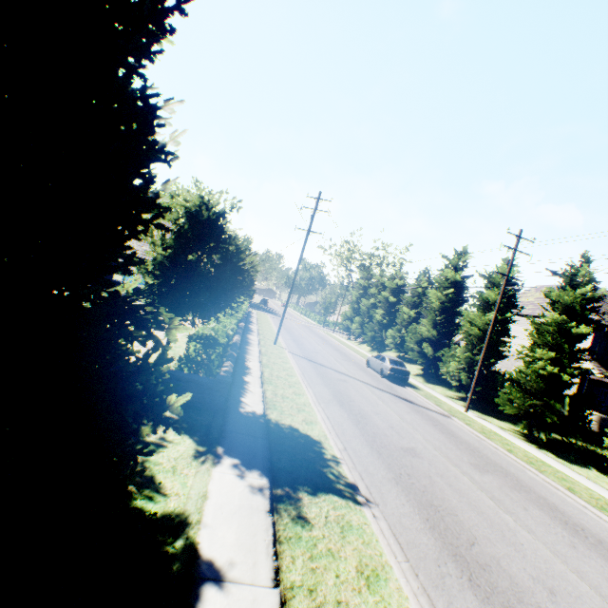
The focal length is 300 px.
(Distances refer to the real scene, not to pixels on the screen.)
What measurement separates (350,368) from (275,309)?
57.8 meters

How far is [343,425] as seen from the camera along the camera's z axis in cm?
1088

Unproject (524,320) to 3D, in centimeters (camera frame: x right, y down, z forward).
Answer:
(1990, 150, 2739)

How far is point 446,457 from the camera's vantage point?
1069 cm

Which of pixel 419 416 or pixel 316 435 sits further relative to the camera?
pixel 419 416

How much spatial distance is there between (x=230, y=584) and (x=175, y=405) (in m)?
2.41

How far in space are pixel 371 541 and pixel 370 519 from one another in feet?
1.96

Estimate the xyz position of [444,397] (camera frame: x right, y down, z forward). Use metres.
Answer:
(10.20, 6.81, 22.12)

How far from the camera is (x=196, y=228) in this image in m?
9.12

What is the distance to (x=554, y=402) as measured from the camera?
1688 centimetres

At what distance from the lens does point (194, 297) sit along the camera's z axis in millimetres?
9086

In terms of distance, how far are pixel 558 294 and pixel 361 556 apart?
1848 cm

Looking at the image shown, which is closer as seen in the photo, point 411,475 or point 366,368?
point 411,475

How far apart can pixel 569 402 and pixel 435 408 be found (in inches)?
254

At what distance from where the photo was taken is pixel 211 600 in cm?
359

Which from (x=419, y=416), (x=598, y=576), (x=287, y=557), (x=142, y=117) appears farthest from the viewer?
(x=419, y=416)

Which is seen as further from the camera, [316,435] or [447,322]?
[447,322]

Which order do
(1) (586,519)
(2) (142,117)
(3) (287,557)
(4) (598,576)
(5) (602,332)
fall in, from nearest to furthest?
1. (2) (142,117)
2. (3) (287,557)
3. (4) (598,576)
4. (1) (586,519)
5. (5) (602,332)

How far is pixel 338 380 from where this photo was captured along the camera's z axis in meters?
17.8

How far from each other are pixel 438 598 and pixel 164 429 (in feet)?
16.3

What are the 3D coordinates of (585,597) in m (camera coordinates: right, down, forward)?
(5.29, 5.51, 5.71)

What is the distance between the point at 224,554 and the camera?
13.9 feet

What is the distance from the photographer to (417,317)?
32938 mm
